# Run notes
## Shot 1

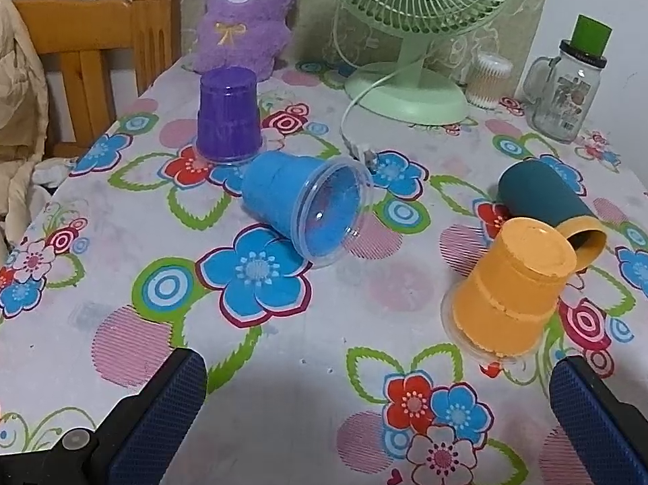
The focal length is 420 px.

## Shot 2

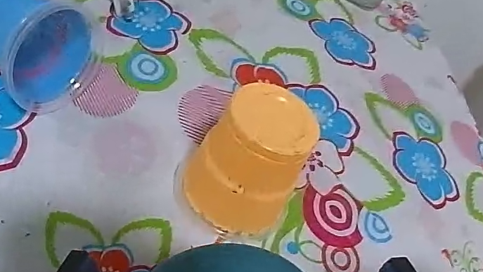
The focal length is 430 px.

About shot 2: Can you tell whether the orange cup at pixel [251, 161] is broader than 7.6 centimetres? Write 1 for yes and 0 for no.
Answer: 0
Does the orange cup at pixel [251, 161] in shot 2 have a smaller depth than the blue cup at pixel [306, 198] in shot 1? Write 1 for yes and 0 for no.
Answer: 1
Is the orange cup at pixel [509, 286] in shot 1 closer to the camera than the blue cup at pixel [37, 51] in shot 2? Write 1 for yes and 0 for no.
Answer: 1
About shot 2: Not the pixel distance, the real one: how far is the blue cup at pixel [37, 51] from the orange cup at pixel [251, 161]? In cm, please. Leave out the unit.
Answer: 19.0
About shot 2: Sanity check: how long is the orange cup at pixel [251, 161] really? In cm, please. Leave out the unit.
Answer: 9.1
